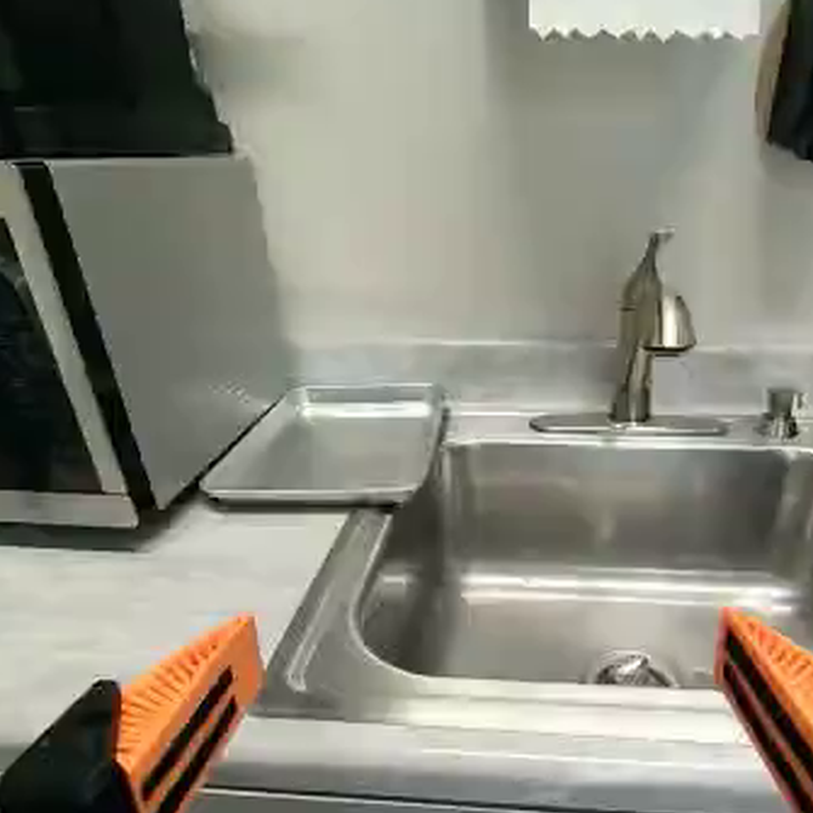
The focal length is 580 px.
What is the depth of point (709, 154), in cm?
71.8
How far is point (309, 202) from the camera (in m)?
0.776
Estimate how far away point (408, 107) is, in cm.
71.6
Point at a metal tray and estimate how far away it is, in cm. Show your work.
Position in the image: (333, 445)
Opposite edges: (241, 444), (438, 444)
Apparent size = 438 − 241 = 197 px
Physical size ≈ 23.6 cm
Depth = focal length × physical size ÷ apparent size = 580 × 23.6 ÷ 197 = 69.5 cm
